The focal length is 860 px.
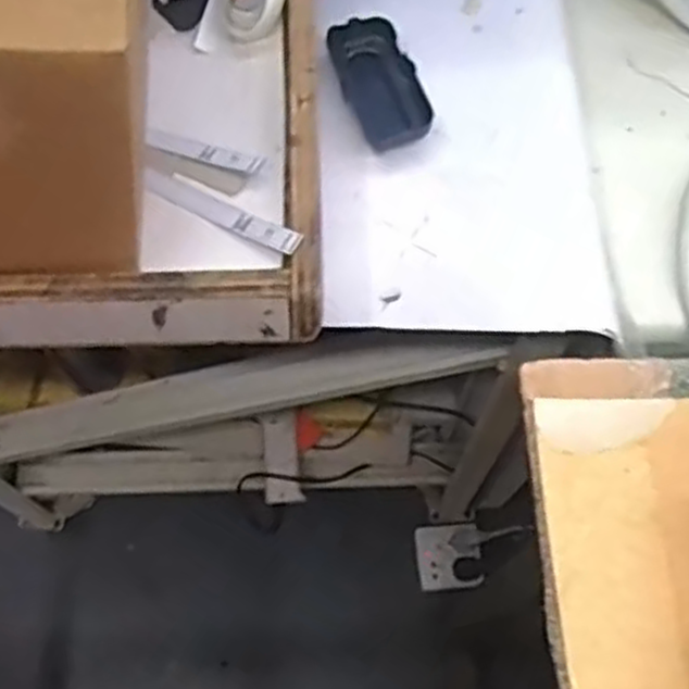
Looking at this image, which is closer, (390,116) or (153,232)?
(153,232)

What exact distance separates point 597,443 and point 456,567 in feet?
2.519

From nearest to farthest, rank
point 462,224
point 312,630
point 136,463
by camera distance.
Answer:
1. point 462,224
2. point 136,463
3. point 312,630

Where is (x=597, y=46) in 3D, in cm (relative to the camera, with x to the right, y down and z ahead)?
(21.2, -25.1, 72.4)

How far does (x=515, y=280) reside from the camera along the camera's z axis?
0.566m

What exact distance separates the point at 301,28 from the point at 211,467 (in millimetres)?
642

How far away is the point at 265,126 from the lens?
22.23 inches

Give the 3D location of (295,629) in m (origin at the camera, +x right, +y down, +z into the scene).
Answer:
(-0.071, 0.411, 1.255)

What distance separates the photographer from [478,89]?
63.2cm

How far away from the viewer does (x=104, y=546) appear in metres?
1.293

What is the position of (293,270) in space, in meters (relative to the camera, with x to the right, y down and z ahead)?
(-0.029, -0.042, 0.487)

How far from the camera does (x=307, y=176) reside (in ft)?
1.695

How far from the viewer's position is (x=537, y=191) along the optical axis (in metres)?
0.599

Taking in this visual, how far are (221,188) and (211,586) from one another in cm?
87.0

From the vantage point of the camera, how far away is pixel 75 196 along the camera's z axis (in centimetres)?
44.0

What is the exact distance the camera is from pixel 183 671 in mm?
1249

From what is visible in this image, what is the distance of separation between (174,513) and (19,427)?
0.411 m

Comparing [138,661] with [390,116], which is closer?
[390,116]

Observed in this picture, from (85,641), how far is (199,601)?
0.181 metres

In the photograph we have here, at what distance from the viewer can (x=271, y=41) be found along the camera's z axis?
1.965ft

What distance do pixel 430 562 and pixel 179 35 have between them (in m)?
0.862

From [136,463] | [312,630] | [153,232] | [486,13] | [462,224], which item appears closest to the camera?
[153,232]
